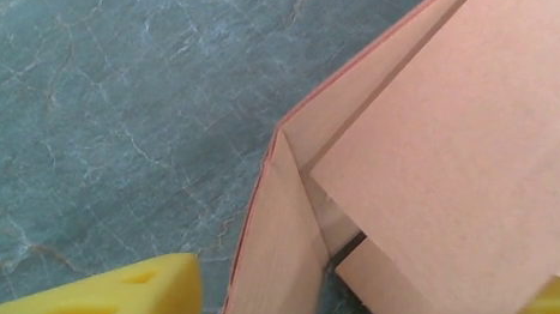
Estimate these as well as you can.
[INFO] the box at (x=517, y=101) depth (from camera): 72 mm
[INFO] the box at (x=517, y=101) horizontal side vs hand: right
[INFO] fingers-to-box at (x=517, y=101) vertical offset, gripper frame: up 41 mm
